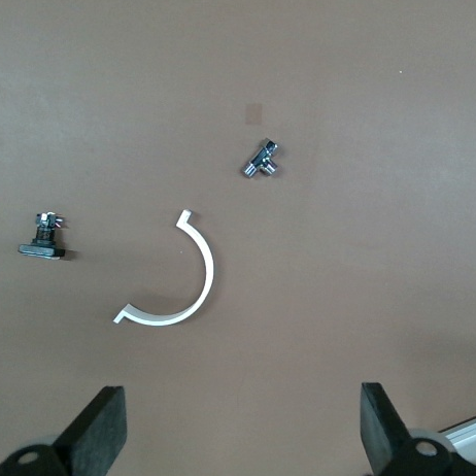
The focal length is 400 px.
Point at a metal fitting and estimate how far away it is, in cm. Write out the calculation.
Location: (43, 247)
Edges: (40, 256), (47, 212)
Size in pixels = sqrt((47 - 40)^2 + (256 - 212)^2) = 45 px
Physical size ≈ 6.3 cm
Distance from the camera = focal length * physical size / size in pixels = 400 * 6.3 / 45 = 56.0 cm
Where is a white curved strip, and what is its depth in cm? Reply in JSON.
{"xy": [130, 310], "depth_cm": 59.0}
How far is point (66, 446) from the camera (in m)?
0.113
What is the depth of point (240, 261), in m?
0.593
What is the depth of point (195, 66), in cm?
55.7
